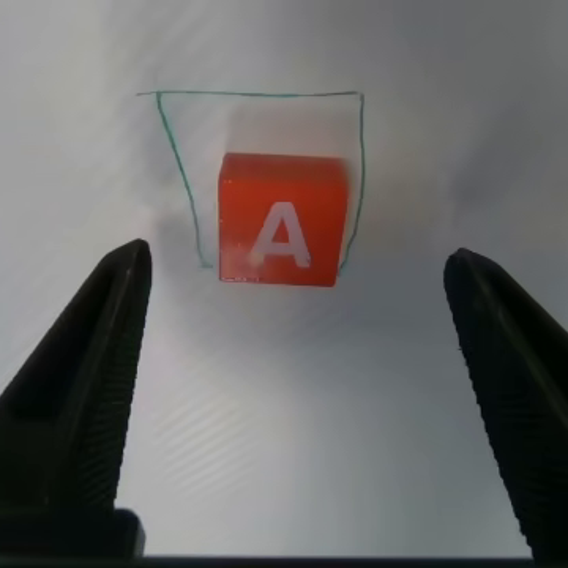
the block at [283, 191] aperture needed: 3 cm
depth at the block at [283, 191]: 12 cm
